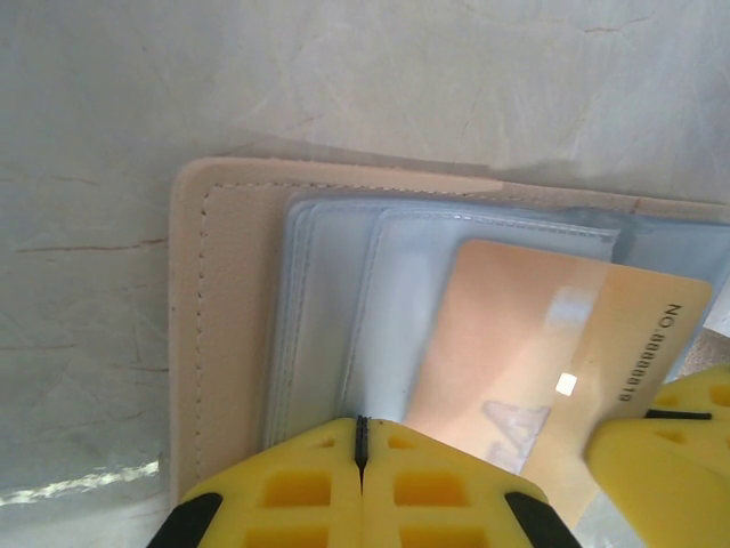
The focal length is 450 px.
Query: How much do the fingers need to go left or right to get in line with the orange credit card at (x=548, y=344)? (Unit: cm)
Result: 3.9 centimeters right
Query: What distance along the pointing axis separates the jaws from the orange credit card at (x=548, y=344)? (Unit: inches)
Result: 0.4 inches
